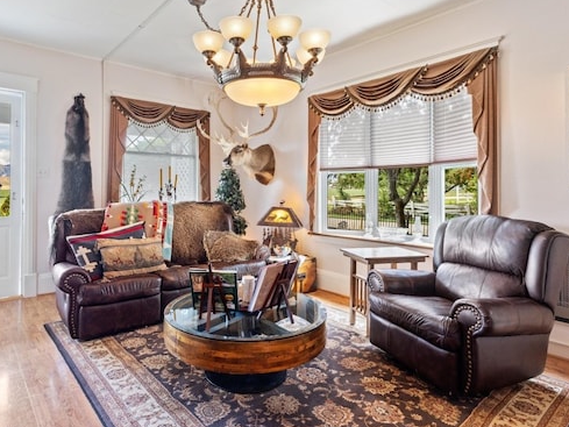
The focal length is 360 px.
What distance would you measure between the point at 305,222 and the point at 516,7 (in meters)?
3.12

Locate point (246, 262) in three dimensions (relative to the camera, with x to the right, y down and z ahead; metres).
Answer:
(-0.43, 0.52, 3.93)

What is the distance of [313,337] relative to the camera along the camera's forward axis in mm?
2176

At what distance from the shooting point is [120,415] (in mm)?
2006

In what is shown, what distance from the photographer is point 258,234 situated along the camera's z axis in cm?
579

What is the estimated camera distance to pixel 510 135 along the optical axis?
3292mm

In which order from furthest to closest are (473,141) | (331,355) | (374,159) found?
(374,159), (473,141), (331,355)

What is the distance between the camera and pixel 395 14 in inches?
142

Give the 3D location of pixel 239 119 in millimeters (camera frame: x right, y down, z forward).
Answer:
(-781, -1603, 5979)

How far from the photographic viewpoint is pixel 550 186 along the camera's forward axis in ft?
10.2

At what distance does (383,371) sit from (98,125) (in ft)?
14.2

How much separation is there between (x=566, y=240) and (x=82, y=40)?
4.88 meters

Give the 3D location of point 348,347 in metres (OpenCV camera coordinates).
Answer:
(0.50, 1.07, 3.06)

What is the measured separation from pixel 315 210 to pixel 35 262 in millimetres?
3556

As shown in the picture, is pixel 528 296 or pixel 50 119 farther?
pixel 50 119

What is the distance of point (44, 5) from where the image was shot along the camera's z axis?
3070 mm

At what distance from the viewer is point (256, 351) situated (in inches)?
77.6

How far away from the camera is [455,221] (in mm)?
3174

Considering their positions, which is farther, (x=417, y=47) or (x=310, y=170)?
(x=310, y=170)

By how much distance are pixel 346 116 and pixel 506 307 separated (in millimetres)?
2949

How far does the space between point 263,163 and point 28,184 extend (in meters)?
3.05

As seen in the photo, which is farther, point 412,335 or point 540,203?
point 540,203

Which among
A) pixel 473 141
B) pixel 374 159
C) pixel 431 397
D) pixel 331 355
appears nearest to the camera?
pixel 431 397
